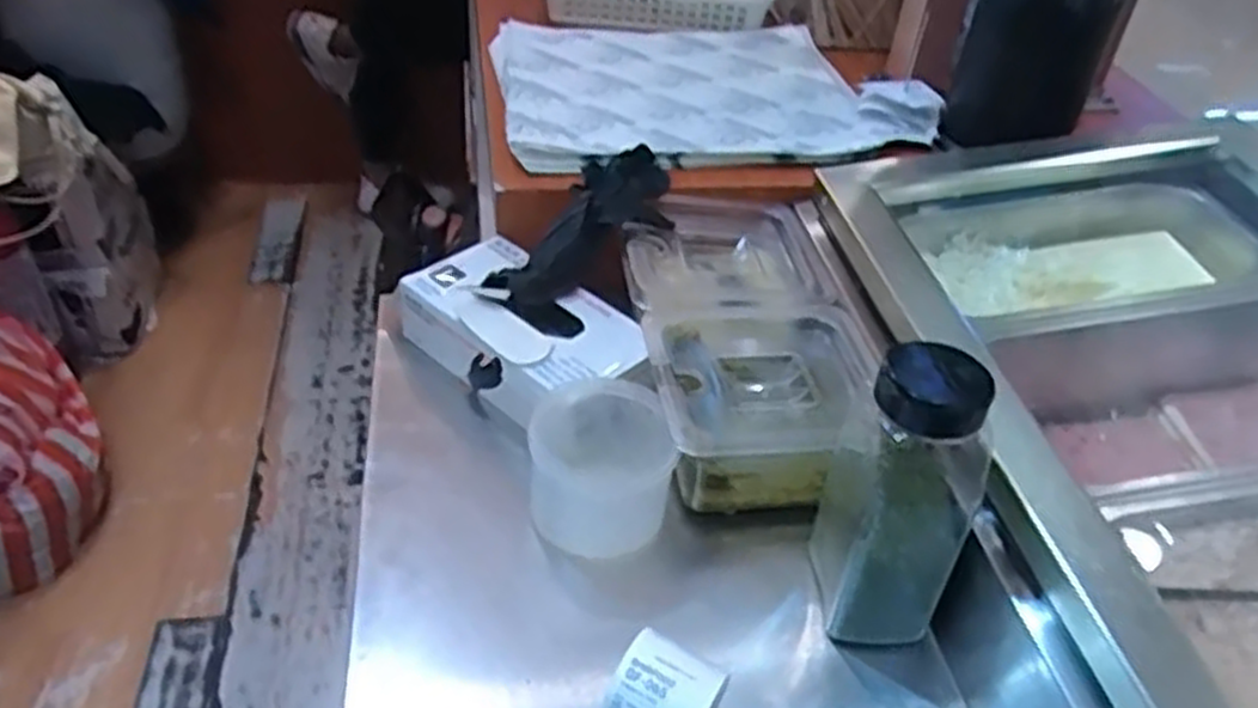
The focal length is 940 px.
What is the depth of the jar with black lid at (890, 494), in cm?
60.4
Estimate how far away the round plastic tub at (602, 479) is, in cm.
69.0
